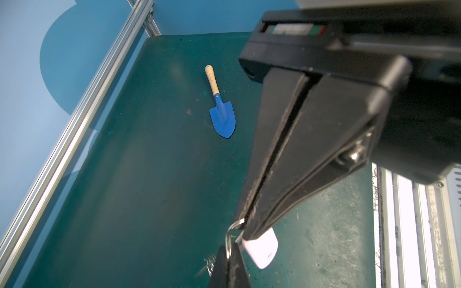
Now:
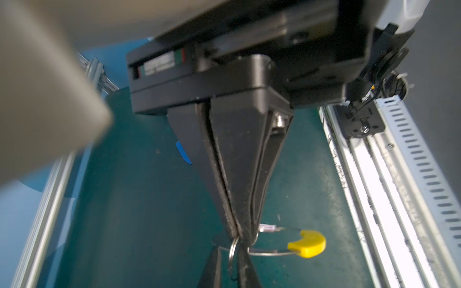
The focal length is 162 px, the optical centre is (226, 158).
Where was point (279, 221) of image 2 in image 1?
[297, 219]
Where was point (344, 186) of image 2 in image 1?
[375, 209]
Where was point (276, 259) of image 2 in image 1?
[284, 254]
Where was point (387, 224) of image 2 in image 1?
[407, 259]
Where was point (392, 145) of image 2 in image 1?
[442, 185]
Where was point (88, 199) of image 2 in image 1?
[110, 137]
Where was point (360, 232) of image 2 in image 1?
[377, 257]
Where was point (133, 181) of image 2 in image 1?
[158, 134]
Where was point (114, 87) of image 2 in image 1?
[157, 31]
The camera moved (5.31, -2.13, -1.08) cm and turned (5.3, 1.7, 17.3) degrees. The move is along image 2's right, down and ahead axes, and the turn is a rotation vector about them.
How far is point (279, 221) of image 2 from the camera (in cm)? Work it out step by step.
In image 1: (297, 219)
Lens distortion: small, but non-square pixels can throw off triangulation
Depth by eye ≈ 31.9 cm
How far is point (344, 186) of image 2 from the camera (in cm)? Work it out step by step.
In image 1: (375, 209)
Lens distortion: small, but non-square pixels can throw off triangulation
Depth by eye ≈ 30.8 cm
